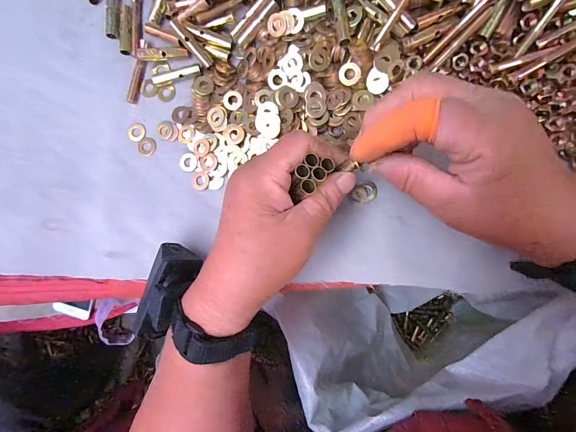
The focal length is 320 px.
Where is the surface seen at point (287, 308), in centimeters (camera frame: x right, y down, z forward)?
(-0.1, 10.3, 35.3)

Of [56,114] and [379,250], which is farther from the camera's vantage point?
[56,114]

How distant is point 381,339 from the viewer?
0.532m

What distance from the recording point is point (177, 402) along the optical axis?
22.5 cm

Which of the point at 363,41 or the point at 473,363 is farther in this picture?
the point at 473,363

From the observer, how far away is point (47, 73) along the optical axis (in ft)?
1.031

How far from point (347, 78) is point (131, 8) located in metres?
0.213

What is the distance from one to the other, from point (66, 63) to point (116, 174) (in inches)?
5.10

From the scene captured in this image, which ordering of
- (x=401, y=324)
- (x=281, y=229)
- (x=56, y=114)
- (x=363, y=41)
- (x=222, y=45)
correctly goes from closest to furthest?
1. (x=281, y=229)
2. (x=363, y=41)
3. (x=222, y=45)
4. (x=56, y=114)
5. (x=401, y=324)

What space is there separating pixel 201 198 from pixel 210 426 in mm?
175

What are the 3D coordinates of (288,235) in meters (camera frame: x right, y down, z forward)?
(0.000, 0.012, 0.191)

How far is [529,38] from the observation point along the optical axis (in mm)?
231

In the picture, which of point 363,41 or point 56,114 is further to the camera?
point 56,114

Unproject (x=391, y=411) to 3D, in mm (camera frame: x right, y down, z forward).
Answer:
(98, 186, 300)

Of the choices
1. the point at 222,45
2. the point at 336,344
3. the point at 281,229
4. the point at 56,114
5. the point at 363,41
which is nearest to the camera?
the point at 281,229

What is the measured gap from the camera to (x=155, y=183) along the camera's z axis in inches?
11.17

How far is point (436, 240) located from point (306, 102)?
0.491 feet

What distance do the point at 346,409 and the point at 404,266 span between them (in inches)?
8.11

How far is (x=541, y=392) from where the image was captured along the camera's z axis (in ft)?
0.920

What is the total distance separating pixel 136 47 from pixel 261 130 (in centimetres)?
14.2

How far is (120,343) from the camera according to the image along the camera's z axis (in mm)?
414

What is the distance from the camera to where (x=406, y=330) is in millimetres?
674

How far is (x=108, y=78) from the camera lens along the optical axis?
304 millimetres
